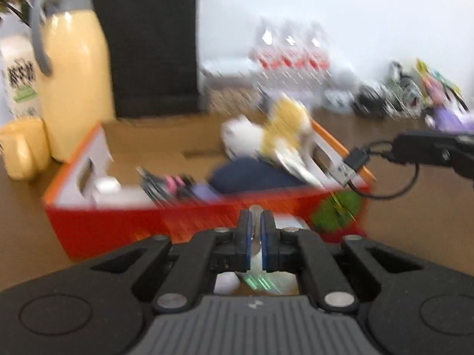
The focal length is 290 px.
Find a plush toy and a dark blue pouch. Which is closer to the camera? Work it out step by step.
Plush toy: pixel (270, 132), depth ≈ 41.4 cm
Dark blue pouch: pixel (251, 176), depth ≈ 33.2 cm
Compare the depths: 33.2 < 41.4
Closer to the camera: dark blue pouch
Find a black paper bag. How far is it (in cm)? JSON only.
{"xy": [151, 44], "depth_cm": 51.9}
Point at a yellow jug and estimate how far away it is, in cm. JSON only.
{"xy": [71, 71], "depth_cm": 37.3}
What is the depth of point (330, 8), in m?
0.675
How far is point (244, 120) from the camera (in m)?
0.448
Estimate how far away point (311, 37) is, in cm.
67.6
